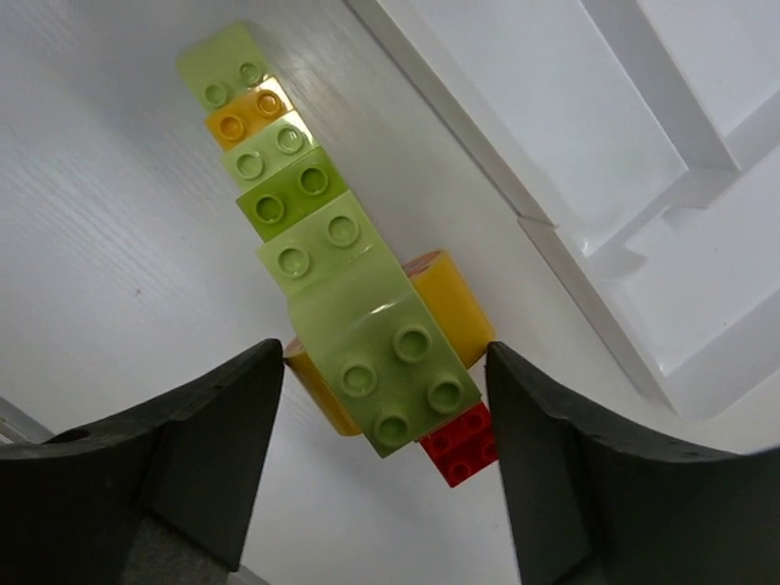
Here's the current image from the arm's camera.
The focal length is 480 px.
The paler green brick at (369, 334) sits 2.8 centimeters from the gripper's fingertips.
